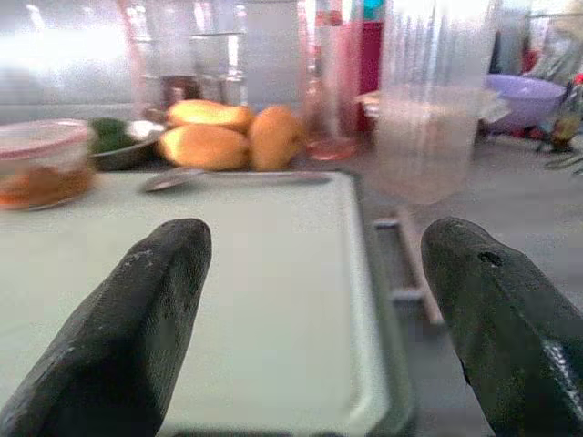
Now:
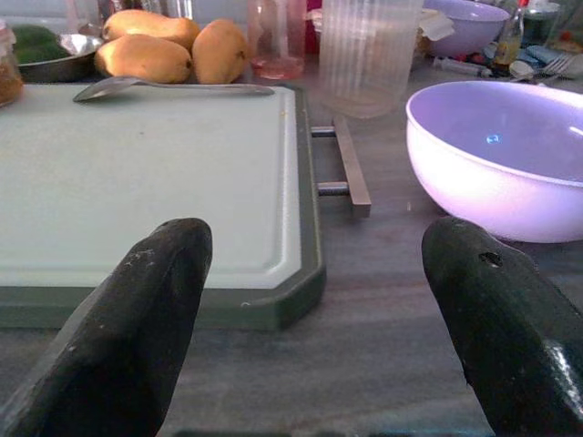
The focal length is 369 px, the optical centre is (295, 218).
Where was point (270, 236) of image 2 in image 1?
[349, 362]
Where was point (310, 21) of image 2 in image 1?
[361, 103]
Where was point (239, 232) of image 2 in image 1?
[314, 355]
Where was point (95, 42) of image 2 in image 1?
[158, 128]
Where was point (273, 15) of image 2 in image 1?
[325, 98]
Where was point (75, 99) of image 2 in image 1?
[141, 190]
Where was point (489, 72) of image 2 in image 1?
[550, 148]
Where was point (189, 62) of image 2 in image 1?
[246, 149]
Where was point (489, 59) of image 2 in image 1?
[547, 133]
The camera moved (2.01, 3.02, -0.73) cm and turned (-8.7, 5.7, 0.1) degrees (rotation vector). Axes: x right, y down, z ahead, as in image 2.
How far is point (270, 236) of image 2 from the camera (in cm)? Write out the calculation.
Match in image 1: (349, 362)
Lens distortion: small
Without the rotation = (349, 362) rotated by (8.7, -5.7, -0.1) degrees = (310, 300)
Shift in y = 300 - 236 = 64 px
Pixels from centre = 300 - 218 = 82 px
Depth = (focal length * move down - pixels from centre * move ahead) / shift = (369 * 3.02 - 82 * (-0.73)) / 64 = (1114.38 - (-59.86)) / 64 = 1174.24 / 64 = 18.3 cm
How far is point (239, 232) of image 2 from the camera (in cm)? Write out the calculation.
Match in image 1: (314, 355)
Lens distortion: small
Without the rotation = (314, 355) rotated by (8.7, -5.7, -0.1) degrees = (277, 294)
Shift in y = 294 - 232 = 62 px
Pixels from centre = 294 - 218 = 76 px
Depth = (focal length * move down - pixels from centre * move ahead) / shift = (369 * 3.02 - 76 * (-0.73)) / 62 = (1114.38 - (-55.48)) / 62 = 1169.86 / 62 = 18.9 cm
